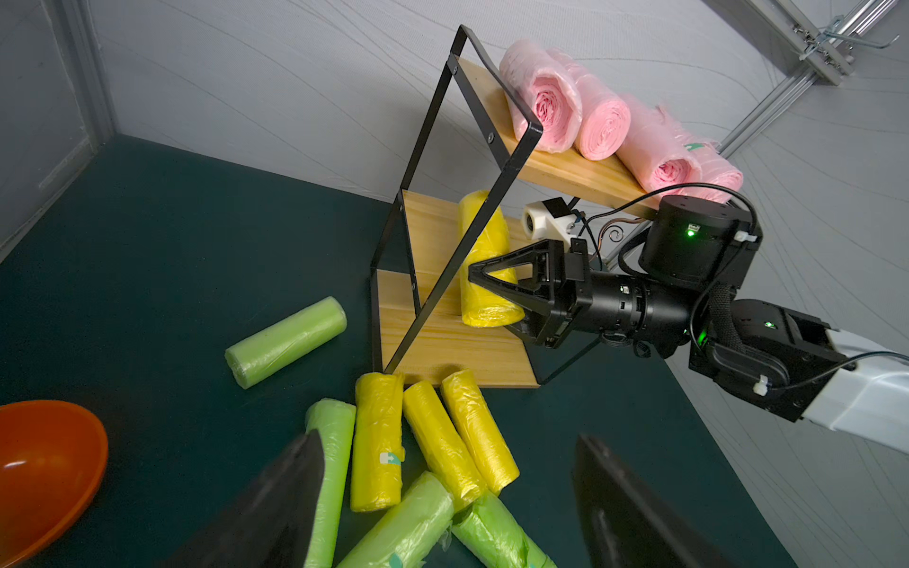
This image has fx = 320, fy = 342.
The outermost yellow roll seen at [465, 401] — how far ahead of the fingertips along the approach axis?
Answer:
244 mm
Does the light green roll seen at [270, 350] lie on the left-hand or right-hand side of the gripper?
Answer:
left
How far ahead of the fingertips is the light green roll seen at [270, 350], measured along the gripper's pointing direction?
Answer:
232 mm
What is the lateral distance, with direction, from the gripper tips to the outermost yellow roll seen at [465, 401]?
Answer:
right 20 mm
